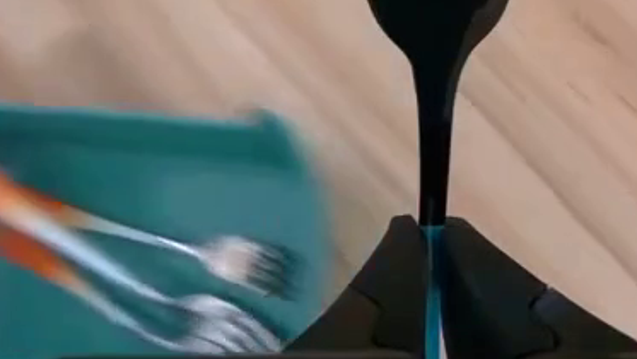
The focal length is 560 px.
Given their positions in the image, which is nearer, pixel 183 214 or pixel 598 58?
pixel 598 58

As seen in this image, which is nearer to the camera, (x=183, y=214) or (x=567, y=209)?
(x=567, y=209)

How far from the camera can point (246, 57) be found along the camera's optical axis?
0.28m

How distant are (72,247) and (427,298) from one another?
23.7 cm

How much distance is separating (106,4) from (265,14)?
8.8cm

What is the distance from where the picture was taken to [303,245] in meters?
0.26

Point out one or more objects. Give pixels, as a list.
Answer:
- teal-blue handle (431, 267)

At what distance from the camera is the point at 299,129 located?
10.65 inches

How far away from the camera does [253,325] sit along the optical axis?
0.837 ft

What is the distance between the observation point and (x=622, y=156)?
0.770 feet

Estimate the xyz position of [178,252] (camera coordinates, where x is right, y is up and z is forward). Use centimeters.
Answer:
(-6.5, -3.4, 27.5)

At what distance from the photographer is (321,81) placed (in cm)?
27.0

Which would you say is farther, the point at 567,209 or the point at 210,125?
the point at 210,125

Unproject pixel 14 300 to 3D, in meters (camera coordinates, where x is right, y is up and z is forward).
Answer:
(-0.148, -0.059, 0.295)

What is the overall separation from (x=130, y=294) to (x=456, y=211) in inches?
6.33

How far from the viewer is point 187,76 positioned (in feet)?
0.94

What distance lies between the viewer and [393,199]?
25.7cm

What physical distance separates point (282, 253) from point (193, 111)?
0.09 meters
